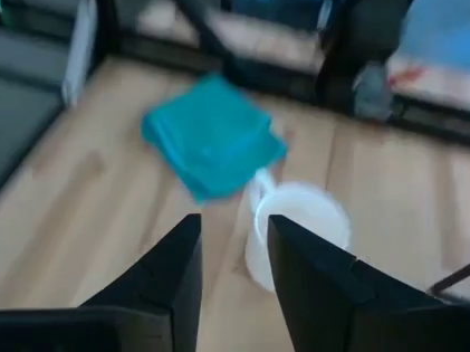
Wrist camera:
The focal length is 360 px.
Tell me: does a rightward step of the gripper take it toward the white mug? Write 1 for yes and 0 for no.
1
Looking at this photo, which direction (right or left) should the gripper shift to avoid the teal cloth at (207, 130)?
Right
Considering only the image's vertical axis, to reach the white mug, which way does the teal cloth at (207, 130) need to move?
Down
